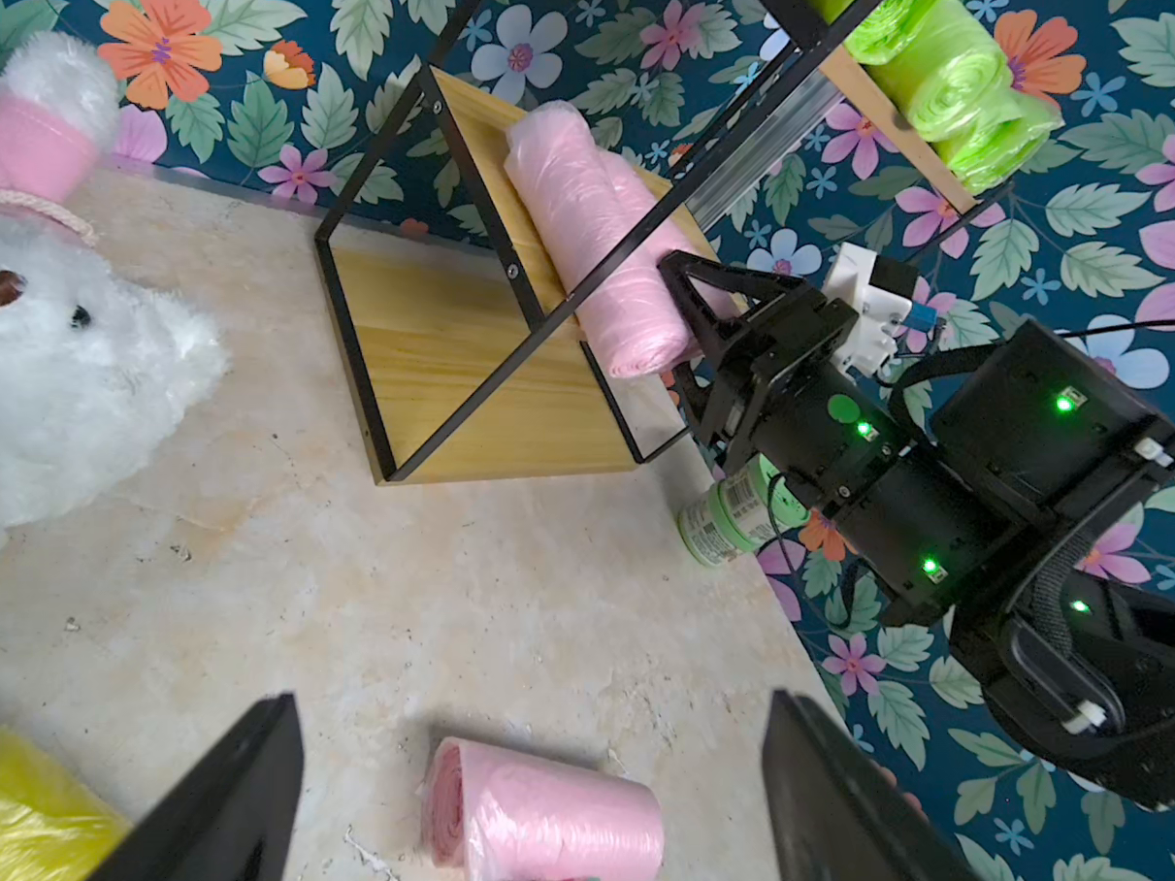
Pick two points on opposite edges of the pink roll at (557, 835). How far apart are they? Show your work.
Physical size ≈ 13.6 cm
Edges: (427, 806), (661, 858)
Size in pixels = √((661 − 427)² + (858 − 806)²) = 240 px
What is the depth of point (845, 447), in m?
0.285
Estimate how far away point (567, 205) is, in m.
0.364
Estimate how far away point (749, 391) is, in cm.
30.5
